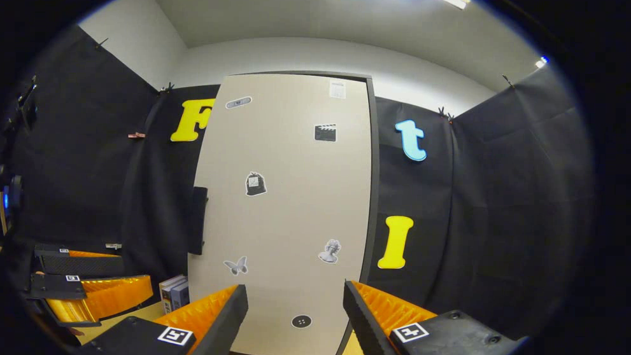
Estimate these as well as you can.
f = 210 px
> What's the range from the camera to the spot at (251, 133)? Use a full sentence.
The estimated depth of the spot at (251, 133) from the camera is 39.1 centimetres.
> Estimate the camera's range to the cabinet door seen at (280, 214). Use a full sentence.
Measured from the camera, the cabinet door seen at (280, 214) is 35.1 centimetres away.
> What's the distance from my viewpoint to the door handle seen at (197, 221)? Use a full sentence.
Measured from the camera, the door handle seen at (197, 221) is 31.2 centimetres away.
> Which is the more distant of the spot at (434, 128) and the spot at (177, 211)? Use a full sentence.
Comparing the spot at (434, 128) with the spot at (177, 211), the object at greater depth is the spot at (434, 128).
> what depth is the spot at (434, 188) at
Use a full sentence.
From where the picture was taken, the spot at (434, 188) is about 102.4 centimetres away.
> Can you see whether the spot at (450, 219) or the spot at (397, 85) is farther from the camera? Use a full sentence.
Looking at the spot at (450, 219) and the spot at (397, 85), the one further back is the spot at (397, 85).
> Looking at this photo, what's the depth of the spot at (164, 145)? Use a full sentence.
The spot at (164, 145) is at a depth of 87.3 centimetres.
